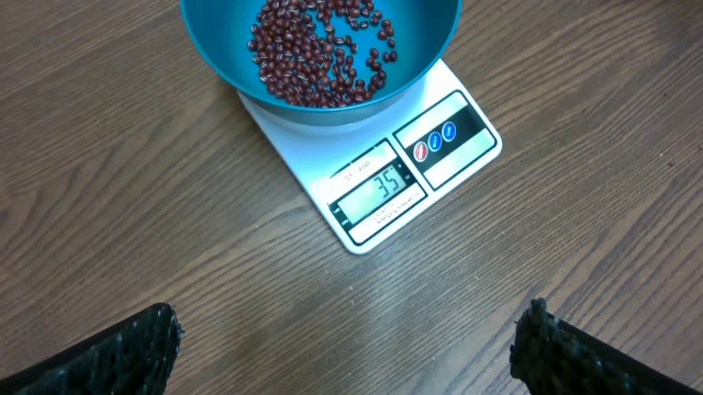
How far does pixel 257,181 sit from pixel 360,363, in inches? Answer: 6.3 in
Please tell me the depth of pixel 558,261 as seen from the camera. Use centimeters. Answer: 28.2 cm
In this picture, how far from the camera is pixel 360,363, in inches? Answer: 10.3 in
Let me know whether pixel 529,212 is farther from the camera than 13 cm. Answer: Yes
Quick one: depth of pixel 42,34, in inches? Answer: 12.2 in
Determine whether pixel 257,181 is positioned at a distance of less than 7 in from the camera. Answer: No
